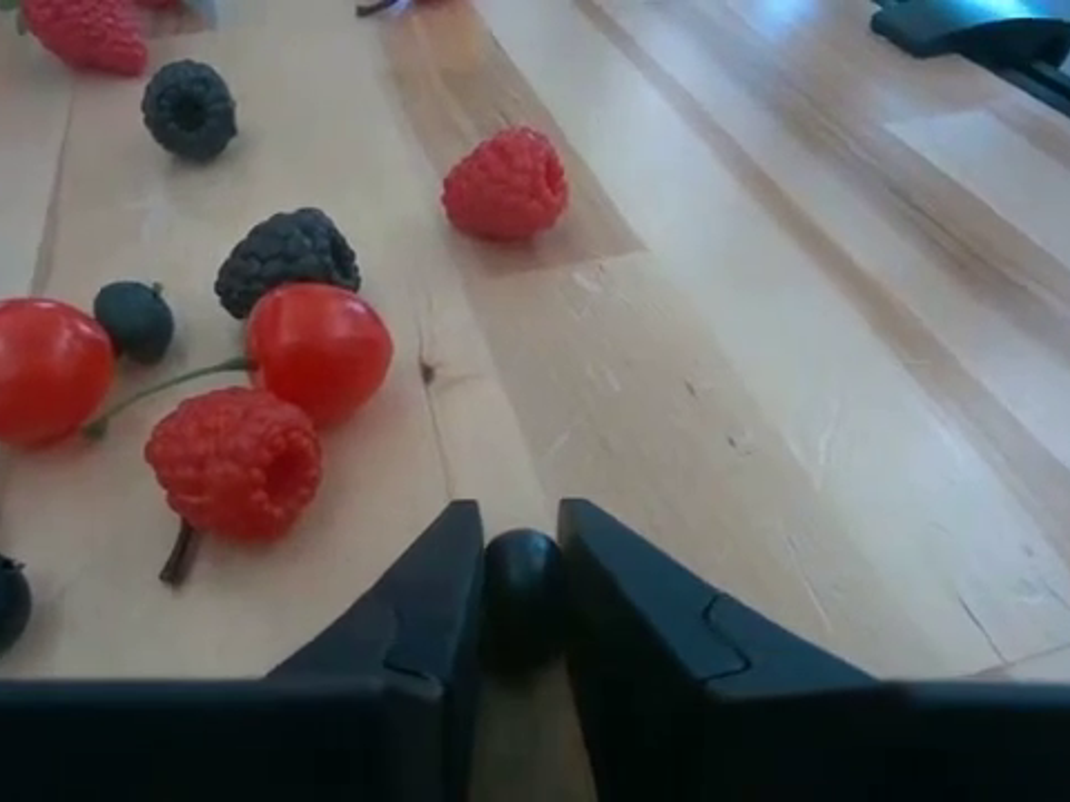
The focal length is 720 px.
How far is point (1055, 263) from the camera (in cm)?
15.7
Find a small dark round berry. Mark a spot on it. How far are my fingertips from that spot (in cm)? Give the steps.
Where the fingertips would meet: pixel (528, 534), depth ~ 11.0 cm
Small dark round berry: pixel (520, 575), depth ~ 9.9 cm
Forward = object depth - fingertip depth = 9.9 - 11.0 = -1.1 cm
Right of the fingertips ~ -0.2 cm
Down from the fingertips ~ 0.4 cm
Straight-line distance = sqrt(forward**2 + right**2 + down**2) = sqrt((-1.1)**2 + (-0.2)**2 + 0.4**2) = 1.2 cm
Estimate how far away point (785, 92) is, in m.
0.208
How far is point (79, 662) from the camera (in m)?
0.100
